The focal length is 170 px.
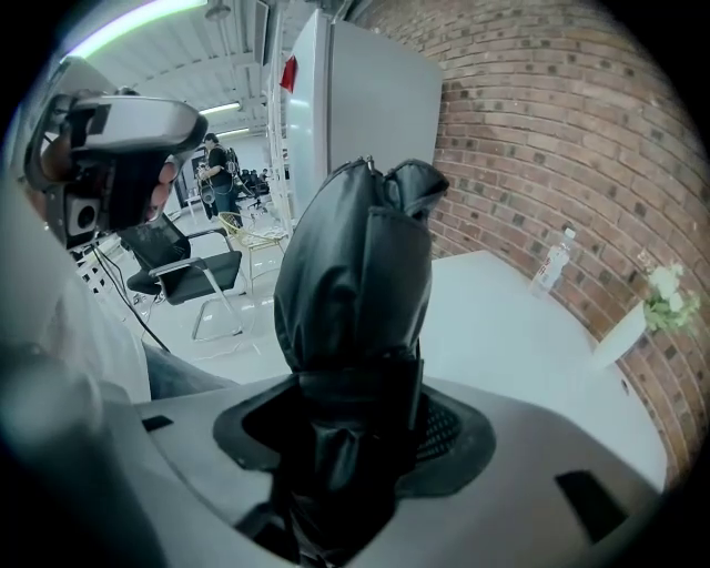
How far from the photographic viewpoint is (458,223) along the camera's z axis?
66.2 centimetres

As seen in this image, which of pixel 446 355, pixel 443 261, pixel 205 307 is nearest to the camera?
pixel 446 355

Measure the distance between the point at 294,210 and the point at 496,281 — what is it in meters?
0.98

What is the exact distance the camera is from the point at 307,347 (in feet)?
0.26

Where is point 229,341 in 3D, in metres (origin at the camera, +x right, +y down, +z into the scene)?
(-0.865, 0.360, 0.999)

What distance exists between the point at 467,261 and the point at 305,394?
0.61 m

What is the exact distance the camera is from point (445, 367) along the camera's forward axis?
0.762ft

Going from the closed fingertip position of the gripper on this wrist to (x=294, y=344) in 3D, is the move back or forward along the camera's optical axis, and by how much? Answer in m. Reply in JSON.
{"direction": "back", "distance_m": 0.022}

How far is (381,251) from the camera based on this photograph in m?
0.07

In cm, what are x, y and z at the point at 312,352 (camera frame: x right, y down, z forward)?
(-2.0, 3.1, 8.0)

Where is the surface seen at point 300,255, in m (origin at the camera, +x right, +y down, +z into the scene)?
(-0.027, -0.018, 0.084)

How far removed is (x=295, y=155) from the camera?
0.58 metres

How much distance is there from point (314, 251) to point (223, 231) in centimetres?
138.4

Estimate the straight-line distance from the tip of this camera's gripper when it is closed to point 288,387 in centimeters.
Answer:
3.9

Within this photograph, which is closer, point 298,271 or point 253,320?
point 298,271

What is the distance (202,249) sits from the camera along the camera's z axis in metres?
2.11

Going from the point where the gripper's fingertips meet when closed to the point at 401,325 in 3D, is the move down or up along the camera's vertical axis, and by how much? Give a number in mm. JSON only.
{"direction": "up", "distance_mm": 35}

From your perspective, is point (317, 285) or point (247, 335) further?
point (247, 335)

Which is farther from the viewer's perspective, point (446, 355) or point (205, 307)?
point (205, 307)

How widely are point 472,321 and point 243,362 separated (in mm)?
1176

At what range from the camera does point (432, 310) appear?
32.7cm

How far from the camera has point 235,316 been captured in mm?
1006

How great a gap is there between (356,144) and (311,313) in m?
0.61

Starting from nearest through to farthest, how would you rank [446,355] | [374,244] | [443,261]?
[374,244], [446,355], [443,261]

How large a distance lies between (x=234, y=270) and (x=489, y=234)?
136.2 centimetres

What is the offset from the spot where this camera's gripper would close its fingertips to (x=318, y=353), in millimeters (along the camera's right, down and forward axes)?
(-10, -22, -27)

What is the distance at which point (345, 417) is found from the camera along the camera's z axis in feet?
0.26
